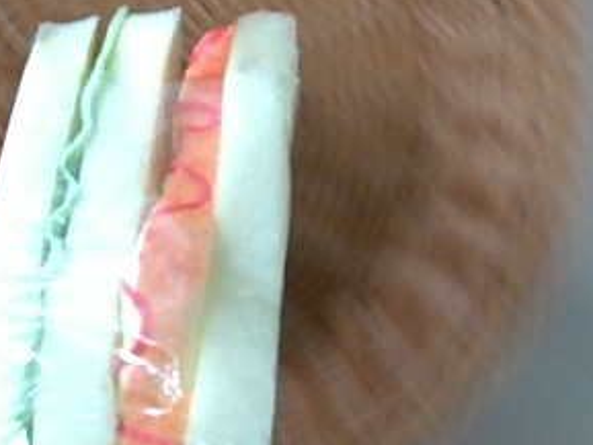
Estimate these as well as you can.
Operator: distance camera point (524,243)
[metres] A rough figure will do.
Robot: Maybe 0.23 metres.
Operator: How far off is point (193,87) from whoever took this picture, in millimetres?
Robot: It's roughly 125 millimetres from the lens.
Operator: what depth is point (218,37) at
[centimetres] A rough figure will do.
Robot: Roughly 13 centimetres from the viewpoint.
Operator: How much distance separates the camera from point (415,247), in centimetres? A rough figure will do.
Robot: I'd estimate 27 centimetres.
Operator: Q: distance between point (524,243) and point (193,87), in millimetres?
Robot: About 135 millimetres apart.
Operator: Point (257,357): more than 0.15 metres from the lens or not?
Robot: No.
